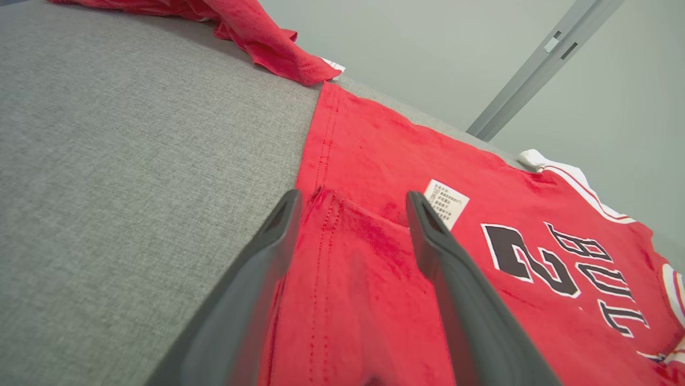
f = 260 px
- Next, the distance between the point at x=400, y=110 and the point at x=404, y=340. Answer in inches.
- 9.7 in
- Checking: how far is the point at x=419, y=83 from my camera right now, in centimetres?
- Looks like 58.0 cm.
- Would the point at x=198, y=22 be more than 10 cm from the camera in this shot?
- Yes
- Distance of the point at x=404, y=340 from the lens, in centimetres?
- 11.8 cm or so.
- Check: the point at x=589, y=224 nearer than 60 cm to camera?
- Yes
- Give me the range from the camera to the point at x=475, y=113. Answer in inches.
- About 23.8 in.
